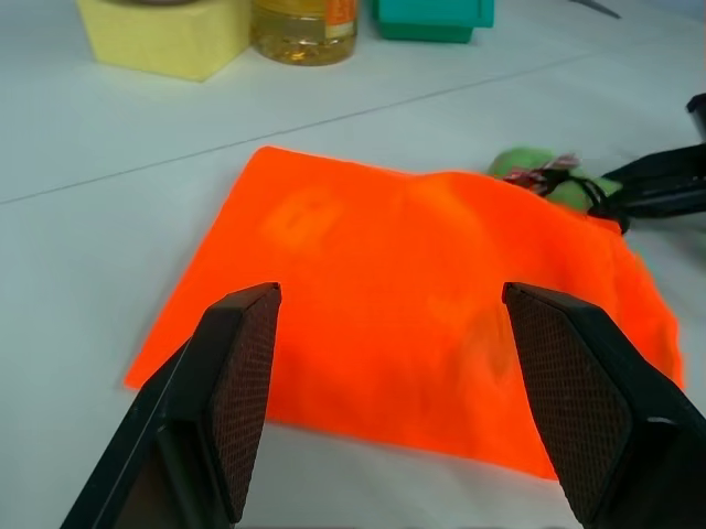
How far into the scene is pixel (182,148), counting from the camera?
281 mm
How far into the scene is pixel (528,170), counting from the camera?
246 mm
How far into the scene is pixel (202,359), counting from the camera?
69 mm
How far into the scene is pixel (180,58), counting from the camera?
344 mm
